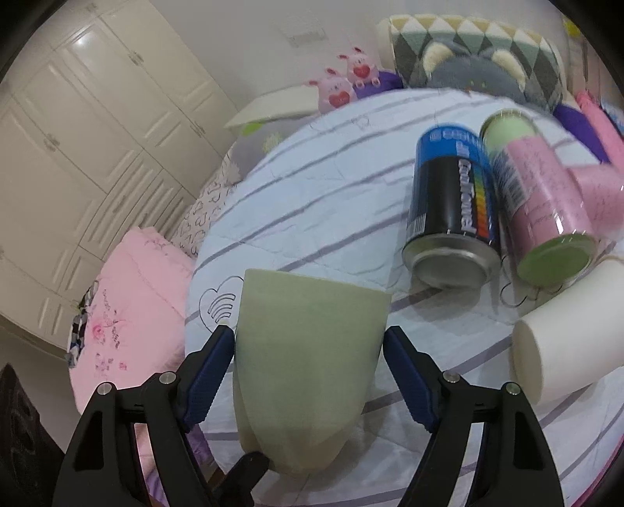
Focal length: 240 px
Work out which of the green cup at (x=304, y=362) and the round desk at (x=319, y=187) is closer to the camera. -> Closer: the green cup
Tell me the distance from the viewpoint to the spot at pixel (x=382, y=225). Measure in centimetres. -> Maybe 19.2 cm.
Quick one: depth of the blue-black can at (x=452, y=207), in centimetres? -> 10.9 cm.
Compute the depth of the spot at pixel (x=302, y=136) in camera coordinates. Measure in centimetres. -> Its depth is about 31.7 cm.
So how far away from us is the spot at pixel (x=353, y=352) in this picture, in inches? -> Its depth is about 4.1 in.
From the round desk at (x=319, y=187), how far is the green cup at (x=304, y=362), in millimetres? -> About 191 mm.
